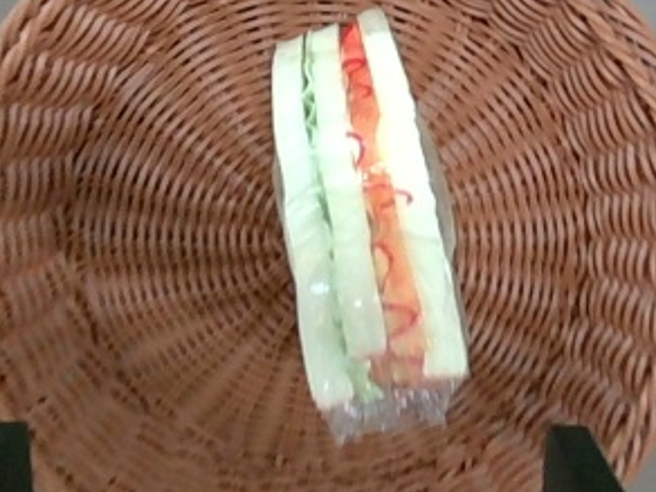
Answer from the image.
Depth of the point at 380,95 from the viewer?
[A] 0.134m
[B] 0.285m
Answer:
B
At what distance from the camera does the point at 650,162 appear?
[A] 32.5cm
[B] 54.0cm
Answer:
A
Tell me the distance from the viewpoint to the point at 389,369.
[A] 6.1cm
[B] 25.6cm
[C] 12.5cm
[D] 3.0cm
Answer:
B
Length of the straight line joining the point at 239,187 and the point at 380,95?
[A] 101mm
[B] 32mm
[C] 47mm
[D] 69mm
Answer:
A
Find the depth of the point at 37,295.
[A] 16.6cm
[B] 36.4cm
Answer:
B
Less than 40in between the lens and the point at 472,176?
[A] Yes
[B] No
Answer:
A
